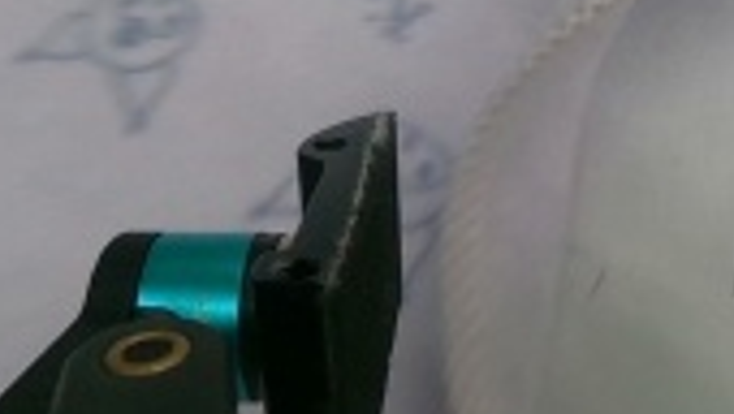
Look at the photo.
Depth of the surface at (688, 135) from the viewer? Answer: 0.13 metres
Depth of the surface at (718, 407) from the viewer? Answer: 0.12 metres
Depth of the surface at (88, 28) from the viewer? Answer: 0.16 metres
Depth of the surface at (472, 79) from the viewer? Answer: 0.14 metres
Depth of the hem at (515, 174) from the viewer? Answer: 0.11 metres
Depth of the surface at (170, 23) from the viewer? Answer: 0.16 metres
